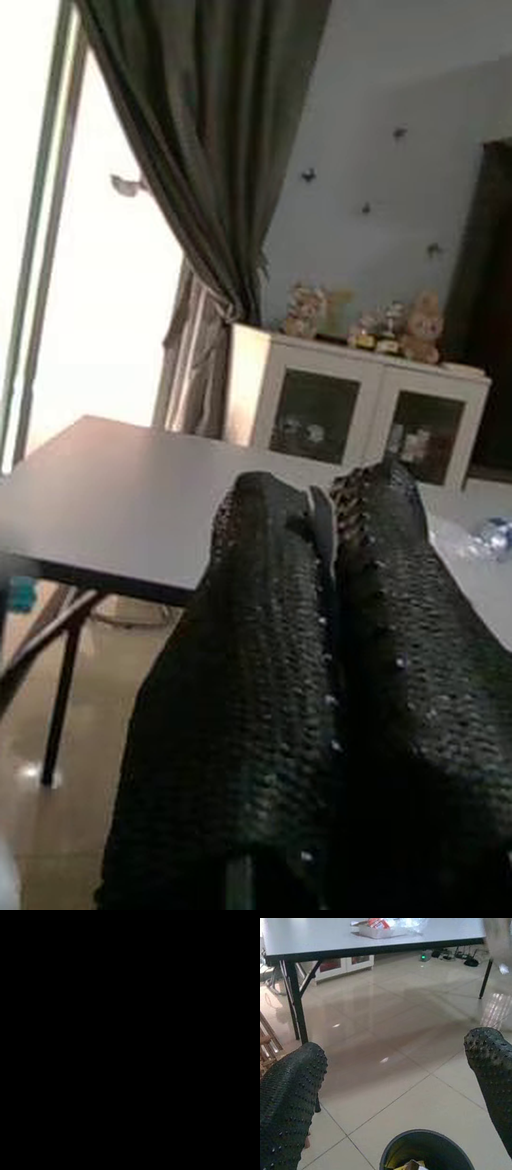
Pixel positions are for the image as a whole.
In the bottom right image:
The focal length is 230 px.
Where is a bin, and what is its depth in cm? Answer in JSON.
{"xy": [425, 1153], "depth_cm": 73.7}
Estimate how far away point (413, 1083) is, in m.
1.17
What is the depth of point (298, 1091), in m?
0.07
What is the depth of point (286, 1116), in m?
0.07
